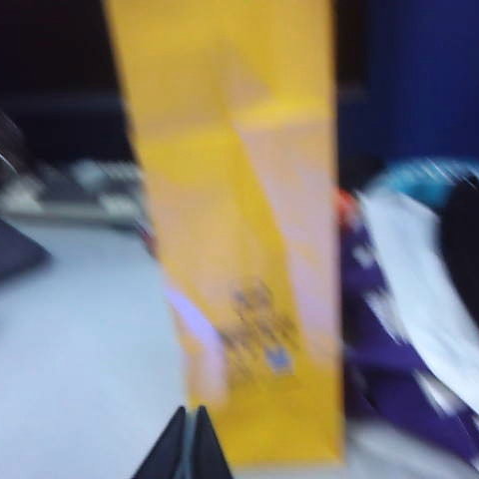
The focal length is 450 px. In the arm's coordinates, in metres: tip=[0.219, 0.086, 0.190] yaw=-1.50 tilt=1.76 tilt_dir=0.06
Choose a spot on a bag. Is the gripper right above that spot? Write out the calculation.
Bag: at (229, 82)
Where the gripper would land: below the image
Error right in the image ≈ 0.009 m
Error up in the image ≈ 0.142 m
Image right, in the arm's axes = (cos(yaw), sin(yaw)) = (cos(-1.50), sin(-1.50)) = (0.071, -0.997)
Image up, in the arm's axes = (-sin(yaw), cos(yaw)) = (0.997, 0.071)
Move = error right * image right + error up * image up = 0.009 * (0.071, -0.997) + 0.142 * (0.997, 0.071) = (0.142, 0.001) m
New position = tip + move = (0.219, 0.086) + (0.142, 0.001) = (0.361, 0.087) m
Distance to move = sqrt(0.142^2 + 0.001^2) = 0.142 m
Lined up (within 0.02 m)? 0.142 >= 0.02, so no
